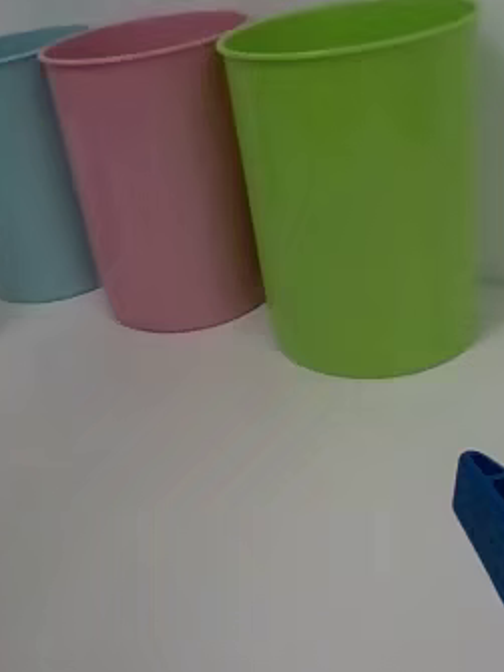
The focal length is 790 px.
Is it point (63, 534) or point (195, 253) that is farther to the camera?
point (195, 253)

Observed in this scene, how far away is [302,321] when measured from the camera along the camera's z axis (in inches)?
20.46

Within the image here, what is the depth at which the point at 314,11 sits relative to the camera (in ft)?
1.755

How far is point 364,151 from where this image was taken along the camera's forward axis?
436 mm

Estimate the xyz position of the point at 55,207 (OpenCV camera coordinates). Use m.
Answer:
(-0.165, -0.108, 0.647)

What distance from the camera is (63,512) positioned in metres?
0.450

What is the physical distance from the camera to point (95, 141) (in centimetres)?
52.8

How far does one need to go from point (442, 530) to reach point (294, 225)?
190 mm

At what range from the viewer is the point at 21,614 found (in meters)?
0.390

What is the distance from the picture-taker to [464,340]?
532 millimetres

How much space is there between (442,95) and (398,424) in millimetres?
189

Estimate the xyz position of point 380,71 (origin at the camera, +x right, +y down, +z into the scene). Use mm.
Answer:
(67, -138, 409)

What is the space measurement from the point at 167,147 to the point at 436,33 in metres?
0.192

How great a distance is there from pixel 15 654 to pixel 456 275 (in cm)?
32.7

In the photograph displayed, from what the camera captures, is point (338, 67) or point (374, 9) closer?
point (338, 67)

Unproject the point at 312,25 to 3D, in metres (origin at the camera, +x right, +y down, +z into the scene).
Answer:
(0.042, -0.217, 0.539)

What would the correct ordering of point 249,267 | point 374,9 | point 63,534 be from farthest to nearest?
point 249,267 > point 374,9 > point 63,534

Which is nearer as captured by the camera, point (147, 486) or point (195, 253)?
point (147, 486)

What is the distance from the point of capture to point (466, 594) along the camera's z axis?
0.372 meters

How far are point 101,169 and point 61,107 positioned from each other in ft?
0.174

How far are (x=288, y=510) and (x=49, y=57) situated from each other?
0.368m

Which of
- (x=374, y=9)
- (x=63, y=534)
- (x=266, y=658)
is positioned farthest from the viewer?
(x=374, y=9)

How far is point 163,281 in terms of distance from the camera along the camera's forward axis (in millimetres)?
585
